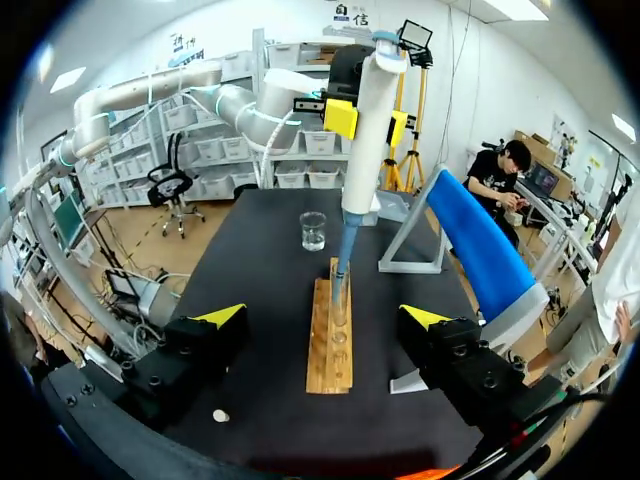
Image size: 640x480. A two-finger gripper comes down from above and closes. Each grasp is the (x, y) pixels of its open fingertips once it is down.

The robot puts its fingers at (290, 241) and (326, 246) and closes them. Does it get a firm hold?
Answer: No

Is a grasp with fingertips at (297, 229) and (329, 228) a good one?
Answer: Yes

